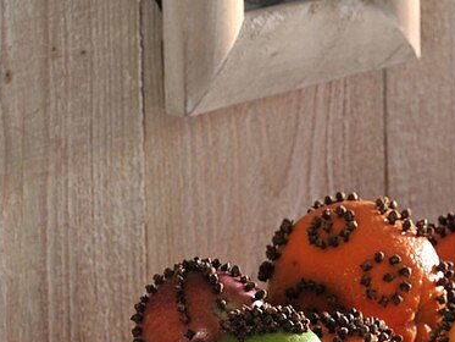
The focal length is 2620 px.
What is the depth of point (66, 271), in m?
1.279
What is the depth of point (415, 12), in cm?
135.5
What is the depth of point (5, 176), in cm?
124.4
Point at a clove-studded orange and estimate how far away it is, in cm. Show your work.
Pixel: (360, 265)
Endpoints: (272, 238), (448, 293)
Apparent span = sqrt((448 - 272)**2 + (293 - 238)**2) = 184 px
Actual span ~ 8.5 cm
Depth = focal length * actual span / apparent span = 2620 * 8.5 / 184 = 121.0 cm
